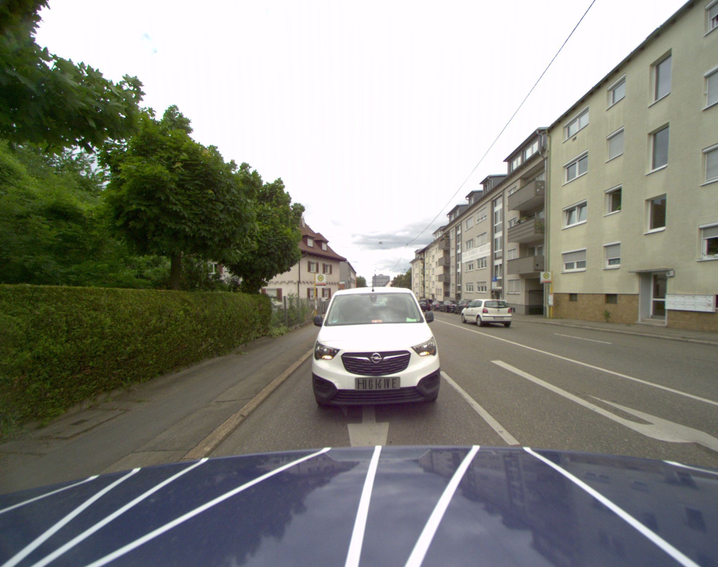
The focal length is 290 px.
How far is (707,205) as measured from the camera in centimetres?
1033

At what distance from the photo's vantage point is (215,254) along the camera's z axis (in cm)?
663

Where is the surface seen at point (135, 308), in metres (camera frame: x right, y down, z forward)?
(-3.56, 0.41, 4.90)

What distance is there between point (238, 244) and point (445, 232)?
45814 mm

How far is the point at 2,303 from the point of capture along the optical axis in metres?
3.34

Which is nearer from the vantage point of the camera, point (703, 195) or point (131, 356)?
point (131, 356)

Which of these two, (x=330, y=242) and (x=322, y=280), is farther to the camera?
(x=330, y=242)

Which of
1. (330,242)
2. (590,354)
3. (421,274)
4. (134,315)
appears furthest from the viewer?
(421,274)

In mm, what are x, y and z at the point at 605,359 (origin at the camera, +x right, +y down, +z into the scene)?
(6333, 1946, 6876)

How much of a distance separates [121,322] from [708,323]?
17.8 meters

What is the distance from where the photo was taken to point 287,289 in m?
29.8

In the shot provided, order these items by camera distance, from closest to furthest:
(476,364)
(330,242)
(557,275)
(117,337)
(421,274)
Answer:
(117,337)
(476,364)
(557,275)
(330,242)
(421,274)

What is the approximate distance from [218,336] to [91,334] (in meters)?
3.17

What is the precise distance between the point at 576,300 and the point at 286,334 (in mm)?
17734

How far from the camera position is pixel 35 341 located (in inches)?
134

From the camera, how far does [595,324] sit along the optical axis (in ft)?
48.8

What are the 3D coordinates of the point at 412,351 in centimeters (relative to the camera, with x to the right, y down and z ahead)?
(69, 88, 361)

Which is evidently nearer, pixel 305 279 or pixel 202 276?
pixel 202 276

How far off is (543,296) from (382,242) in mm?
18057

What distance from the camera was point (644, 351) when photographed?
25.8 ft

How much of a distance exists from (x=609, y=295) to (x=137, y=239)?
19.8 metres

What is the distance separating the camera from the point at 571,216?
61.1ft

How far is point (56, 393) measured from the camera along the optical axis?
143 inches
